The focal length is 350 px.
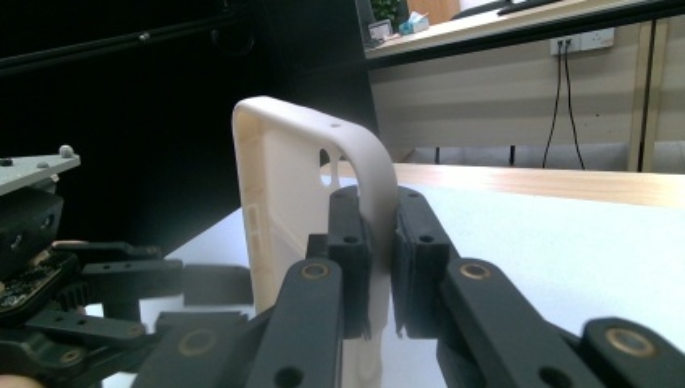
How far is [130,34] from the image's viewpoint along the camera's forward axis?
1144 mm

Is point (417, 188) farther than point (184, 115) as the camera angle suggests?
No

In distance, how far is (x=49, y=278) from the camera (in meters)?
0.162

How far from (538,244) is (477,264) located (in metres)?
0.266

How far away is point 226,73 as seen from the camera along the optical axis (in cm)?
143.1

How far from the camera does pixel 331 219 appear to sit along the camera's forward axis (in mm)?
90

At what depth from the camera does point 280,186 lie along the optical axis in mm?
194

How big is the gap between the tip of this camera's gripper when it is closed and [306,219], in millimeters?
70

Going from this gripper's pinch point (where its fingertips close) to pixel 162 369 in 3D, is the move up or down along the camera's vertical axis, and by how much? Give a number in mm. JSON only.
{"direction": "down", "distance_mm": 18}

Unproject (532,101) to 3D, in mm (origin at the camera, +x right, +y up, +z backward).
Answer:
(718, 347, -1316)

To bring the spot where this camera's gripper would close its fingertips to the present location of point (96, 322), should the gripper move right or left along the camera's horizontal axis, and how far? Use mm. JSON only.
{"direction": "left", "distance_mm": 115}

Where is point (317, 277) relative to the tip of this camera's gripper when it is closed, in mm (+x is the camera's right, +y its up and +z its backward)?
(-14, -10, 44)

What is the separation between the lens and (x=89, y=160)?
109.9 cm

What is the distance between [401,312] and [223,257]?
0.386 meters

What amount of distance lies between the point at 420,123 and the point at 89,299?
1.591 m

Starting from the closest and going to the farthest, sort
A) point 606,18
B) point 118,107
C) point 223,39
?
point 606,18
point 118,107
point 223,39

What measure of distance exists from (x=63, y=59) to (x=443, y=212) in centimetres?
118.7

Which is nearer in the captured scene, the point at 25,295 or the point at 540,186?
the point at 25,295

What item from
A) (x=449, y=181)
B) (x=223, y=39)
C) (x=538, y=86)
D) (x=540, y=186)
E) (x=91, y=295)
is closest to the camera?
(x=91, y=295)

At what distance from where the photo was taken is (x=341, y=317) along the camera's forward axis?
6.3 cm

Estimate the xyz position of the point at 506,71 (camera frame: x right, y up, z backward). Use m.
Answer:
(0.621, 0.458, -1.318)

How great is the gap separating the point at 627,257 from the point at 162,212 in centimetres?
134.2

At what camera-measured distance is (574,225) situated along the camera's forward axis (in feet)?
1.001

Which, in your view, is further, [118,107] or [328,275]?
[118,107]

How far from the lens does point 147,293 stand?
19.8 cm

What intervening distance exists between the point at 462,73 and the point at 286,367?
1543 millimetres

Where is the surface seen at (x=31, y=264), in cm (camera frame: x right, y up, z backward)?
(-14.9, -3.4, -16.8)
